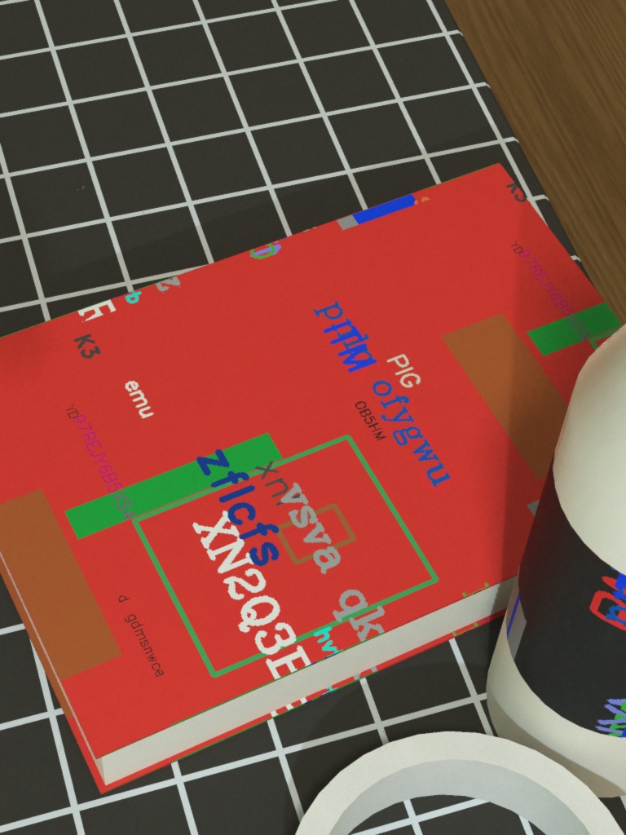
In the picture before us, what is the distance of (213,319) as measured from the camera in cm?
51.8

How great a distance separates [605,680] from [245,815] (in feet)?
0.361

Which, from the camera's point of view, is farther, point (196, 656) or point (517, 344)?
point (517, 344)

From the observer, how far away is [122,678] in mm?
447

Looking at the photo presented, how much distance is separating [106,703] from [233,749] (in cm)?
4.2

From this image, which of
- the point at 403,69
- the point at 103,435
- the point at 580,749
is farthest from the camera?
the point at 403,69

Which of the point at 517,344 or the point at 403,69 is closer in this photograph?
the point at 517,344

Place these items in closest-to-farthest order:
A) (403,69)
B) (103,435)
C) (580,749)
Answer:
(580,749) → (103,435) → (403,69)

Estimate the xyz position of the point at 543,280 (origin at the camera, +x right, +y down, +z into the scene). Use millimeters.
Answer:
(74, -44, 534)

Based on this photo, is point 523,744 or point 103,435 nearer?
point 523,744

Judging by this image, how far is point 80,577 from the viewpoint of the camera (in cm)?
46.4

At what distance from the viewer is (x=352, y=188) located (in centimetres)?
58.6

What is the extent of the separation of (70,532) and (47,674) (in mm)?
41

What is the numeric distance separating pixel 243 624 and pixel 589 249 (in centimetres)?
103.8

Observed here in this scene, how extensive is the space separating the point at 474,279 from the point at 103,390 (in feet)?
0.408

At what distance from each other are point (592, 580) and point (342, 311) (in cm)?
17.0

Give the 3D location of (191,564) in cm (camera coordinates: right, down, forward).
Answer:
(-3.4, 4.1, 46.8)

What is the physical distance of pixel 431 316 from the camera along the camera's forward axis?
523 mm

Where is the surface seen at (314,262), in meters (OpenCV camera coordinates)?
(0.000, -0.050, 0.534)

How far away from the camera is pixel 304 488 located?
1.589ft

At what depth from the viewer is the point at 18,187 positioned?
579mm

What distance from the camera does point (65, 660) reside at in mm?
449

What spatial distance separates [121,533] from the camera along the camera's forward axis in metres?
0.473
